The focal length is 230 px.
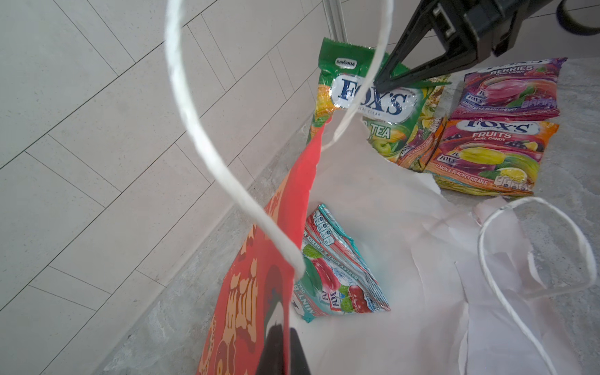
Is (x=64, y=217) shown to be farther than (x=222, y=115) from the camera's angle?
No

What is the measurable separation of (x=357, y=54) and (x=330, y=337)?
330 mm

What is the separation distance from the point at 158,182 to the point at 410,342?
51.4 centimetres

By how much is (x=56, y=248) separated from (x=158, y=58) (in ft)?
1.239

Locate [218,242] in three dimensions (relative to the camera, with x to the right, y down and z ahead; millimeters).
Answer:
(-189, 119, 498)

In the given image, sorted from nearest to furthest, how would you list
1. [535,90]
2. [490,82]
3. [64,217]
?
[64,217] → [535,90] → [490,82]

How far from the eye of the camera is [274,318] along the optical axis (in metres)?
0.078

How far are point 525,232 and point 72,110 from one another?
0.682m

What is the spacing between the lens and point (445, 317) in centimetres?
27.5

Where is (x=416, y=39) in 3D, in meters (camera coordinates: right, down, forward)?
(0.118, -0.141, 0.258)

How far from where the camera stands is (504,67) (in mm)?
508

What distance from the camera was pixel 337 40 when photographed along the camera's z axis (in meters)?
0.750

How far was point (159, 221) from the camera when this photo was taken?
0.487 meters

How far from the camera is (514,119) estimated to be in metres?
0.432

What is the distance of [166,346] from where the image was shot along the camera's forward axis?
376 mm

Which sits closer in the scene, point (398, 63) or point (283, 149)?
point (398, 63)

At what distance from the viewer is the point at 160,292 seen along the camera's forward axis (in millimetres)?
463

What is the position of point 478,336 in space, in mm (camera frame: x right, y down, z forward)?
(192, 151, 254)

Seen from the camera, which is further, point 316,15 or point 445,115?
point 316,15

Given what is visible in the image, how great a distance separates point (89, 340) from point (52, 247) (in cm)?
21.9

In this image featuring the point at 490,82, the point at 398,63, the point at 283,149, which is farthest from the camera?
the point at 283,149

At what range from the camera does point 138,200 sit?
449 mm
